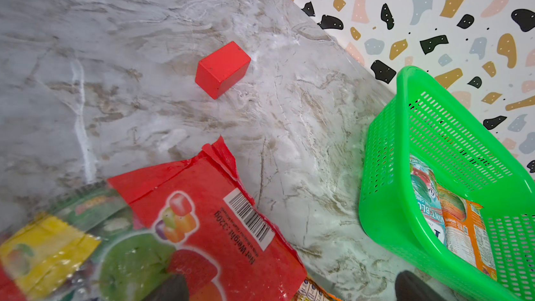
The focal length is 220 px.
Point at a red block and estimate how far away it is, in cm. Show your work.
Location: (222, 68)
Endpoints: (200, 86), (243, 50)
Size in the image = √((243 − 200)² + (86 − 50)²) = 56 px
Physical size ≈ 6.0 cm
Distance = focal length × physical size ÷ size in the image = 220 × 6.0 ÷ 56 = 23.6 cm
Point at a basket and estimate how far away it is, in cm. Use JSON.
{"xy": [423, 124], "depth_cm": 35.5}
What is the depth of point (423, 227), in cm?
17.6
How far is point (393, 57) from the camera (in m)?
0.439
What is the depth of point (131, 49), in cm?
21.0
